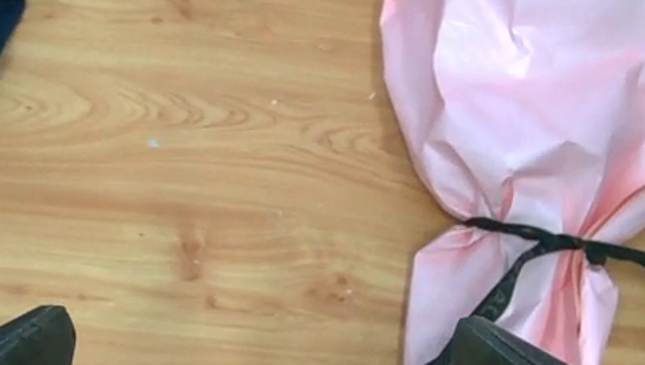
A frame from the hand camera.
Find the distance between the spot at (361, 126) and the camera. Measure in millimeters.
457
The spot at (31, 267) is how far from the camera in millimeters?
395
What's the distance from my viewpoint to the spot at (486, 230) in millimeters?
404
In the actual world, the spot at (142, 304) is how far from the spot at (31, 267) in millimeters?
71
Along the viewing direction, how far away is the spot at (66, 140) in millimeters?
432
Does the gap between the lens and the spot at (153, 103) exceed 900 mm? Yes or no?
no
Does the spot at (362, 187) sit beyond the 250 mm mark from the camera? Yes or no?
yes
Estimate depth: the spot at (142, 304). Measure in millimeters.
393
